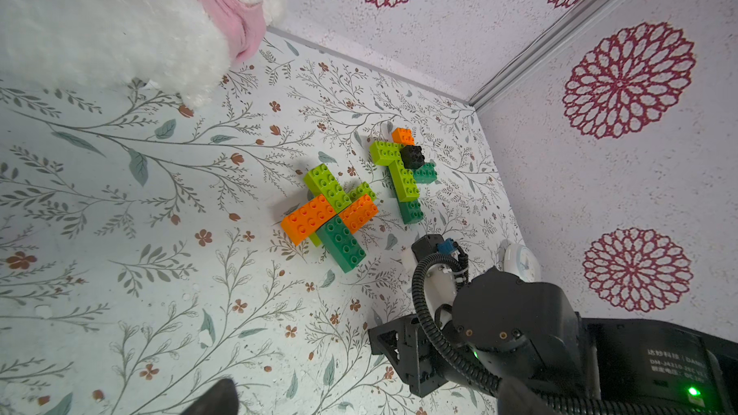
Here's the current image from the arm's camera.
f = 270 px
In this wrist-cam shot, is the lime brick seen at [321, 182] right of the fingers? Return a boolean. False
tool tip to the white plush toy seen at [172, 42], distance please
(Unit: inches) 12.7 inches.
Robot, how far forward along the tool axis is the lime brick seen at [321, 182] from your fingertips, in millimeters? 287 millimeters.
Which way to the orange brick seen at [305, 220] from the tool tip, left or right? Left.
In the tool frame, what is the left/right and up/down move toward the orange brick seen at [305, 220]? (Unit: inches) Left: 3.2 inches; down: 1.8 inches.
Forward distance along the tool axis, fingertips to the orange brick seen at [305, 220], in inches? 9.7 inches.
